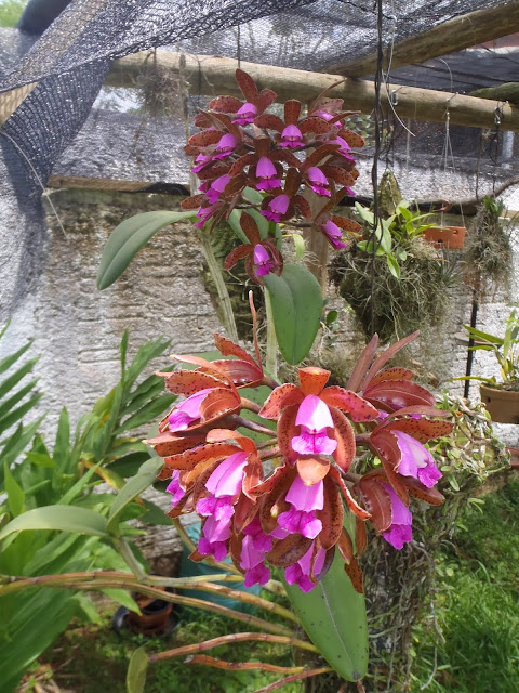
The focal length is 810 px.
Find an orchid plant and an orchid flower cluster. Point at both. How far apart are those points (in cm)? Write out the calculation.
Orchid plant: pixel (306, 429), depth ≈ 62.8 cm
Orchid flower cluster: pixel (297, 460), depth ≈ 61.9 cm
Offset in the image plane ≈ 2.4 cm
Depth offset = 62.8 - 61.9 = 0.9 cm
Straight-line distance = sqrt(offset in the image plane^2 + depth offset^2) = sqrt(2.4^2 + 0.9^2) = 2.6 cm
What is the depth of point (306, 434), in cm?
62.7
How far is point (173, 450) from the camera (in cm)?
66.2
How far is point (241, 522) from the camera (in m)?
0.63
